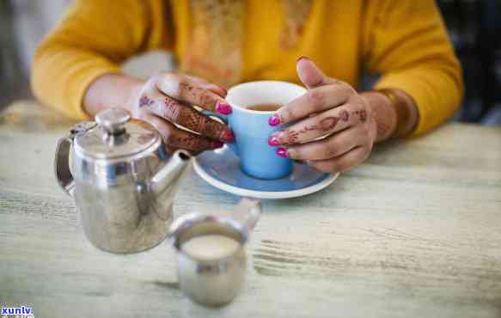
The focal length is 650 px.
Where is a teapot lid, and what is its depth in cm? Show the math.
Position in the image: (116, 136)
Endpoints: (75, 141), (157, 131)
Span in pixels = sqrt((157 - 75)^2 + (141 - 131)^2) = 83 px
Real span ≈ 7.2 cm
Distance from the camera = focal length * real span / span in pixels = 650 * 7.2 / 83 = 56.4 cm
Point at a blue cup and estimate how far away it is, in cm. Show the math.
Position in the image: (258, 126)
Endpoints: (257, 82), (259, 178)
Span in pixels = sqrt((259 - 257)^2 + (178 - 82)^2) = 96 px
Real span ≈ 10.3 cm
Distance from the camera = focal length * real span / span in pixels = 650 * 10.3 / 96 = 69.7 cm
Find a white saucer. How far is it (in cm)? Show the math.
Position in the image: (253, 187)
Endpoints: (195, 168), (327, 186)
Span in pixels = sqrt((327 - 195)^2 + (186 - 168)^2) = 133 px
Real span ≈ 14.5 cm
Distance from the camera = focal length * real span / span in pixels = 650 * 14.5 / 133 = 70.9 cm
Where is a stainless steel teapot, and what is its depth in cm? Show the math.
Position in the image: (119, 180)
Endpoints: (95, 117), (147, 247)
Span in pixels = sqrt((147 - 95)^2 + (247 - 117)^2) = 140 px
Real span ≈ 12.5 cm
Distance from the camera = focal length * real span / span in pixels = 650 * 12.5 / 140 = 58.0 cm
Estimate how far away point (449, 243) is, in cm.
63.7
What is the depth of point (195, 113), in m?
0.684
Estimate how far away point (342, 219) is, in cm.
66.5
